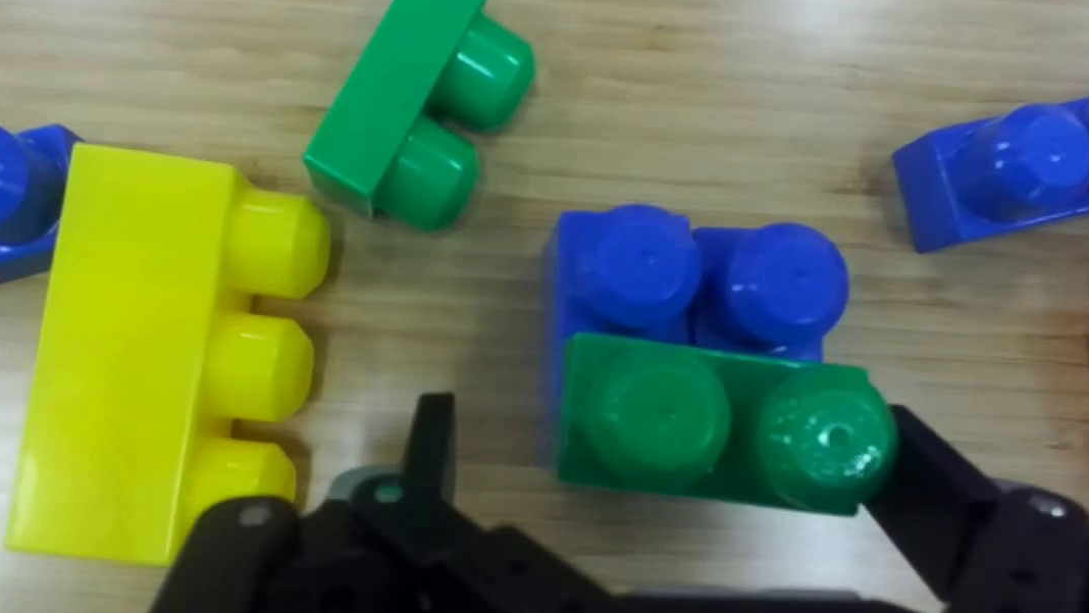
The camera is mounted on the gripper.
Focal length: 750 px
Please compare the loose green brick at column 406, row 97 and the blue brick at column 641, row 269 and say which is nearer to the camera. The closer one is the blue brick.
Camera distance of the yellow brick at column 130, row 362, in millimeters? The depth is 173 mm.
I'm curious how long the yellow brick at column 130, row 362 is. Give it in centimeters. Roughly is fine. Roughly 9 cm at its longest.
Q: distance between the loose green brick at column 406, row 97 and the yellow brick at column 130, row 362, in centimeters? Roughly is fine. About 9 cm.
